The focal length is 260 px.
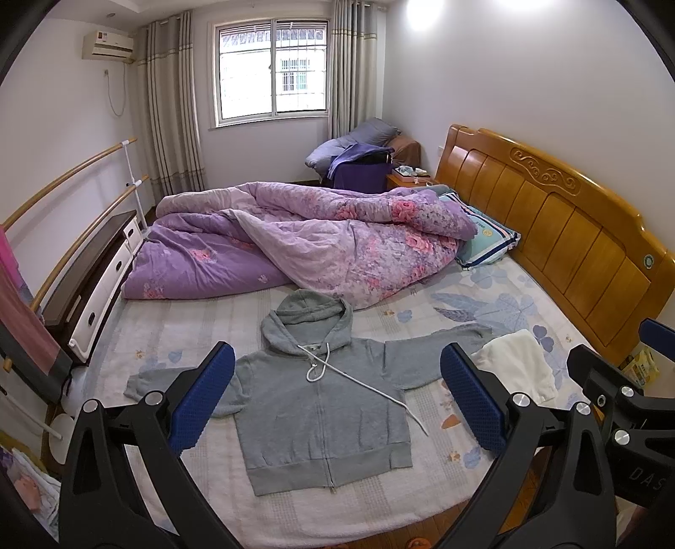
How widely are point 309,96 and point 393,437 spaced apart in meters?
3.568

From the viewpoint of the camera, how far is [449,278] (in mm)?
1128

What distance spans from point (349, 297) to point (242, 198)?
921 millimetres

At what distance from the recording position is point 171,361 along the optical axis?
0.730 m

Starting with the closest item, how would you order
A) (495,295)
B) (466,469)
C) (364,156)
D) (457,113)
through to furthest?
(466,469) → (495,295) → (457,113) → (364,156)

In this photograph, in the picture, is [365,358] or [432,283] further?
[432,283]

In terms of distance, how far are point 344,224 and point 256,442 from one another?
92.8 centimetres

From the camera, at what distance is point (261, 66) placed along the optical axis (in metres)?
2.404

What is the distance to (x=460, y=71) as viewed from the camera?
1.409 metres

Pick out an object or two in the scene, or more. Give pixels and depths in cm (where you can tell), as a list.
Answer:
- grey zip hoodie (325, 406): 67.0 cm
- purple floral quilt (304, 245): 102.4 cm
- wooden headboard (549, 211): 96.7 cm
- cabinet (93, 275)

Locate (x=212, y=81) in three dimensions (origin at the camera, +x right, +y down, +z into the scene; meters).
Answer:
(-1.514, -2.303, 2.231)

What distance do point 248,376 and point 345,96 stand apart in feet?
10.487

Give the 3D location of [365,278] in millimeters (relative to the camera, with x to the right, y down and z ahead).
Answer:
(107, 22, 980)

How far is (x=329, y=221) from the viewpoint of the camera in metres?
1.172

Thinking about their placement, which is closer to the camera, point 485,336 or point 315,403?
point 315,403

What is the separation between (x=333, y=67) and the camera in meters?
2.416

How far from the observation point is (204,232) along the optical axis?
1204 mm

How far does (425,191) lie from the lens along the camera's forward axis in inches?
45.62
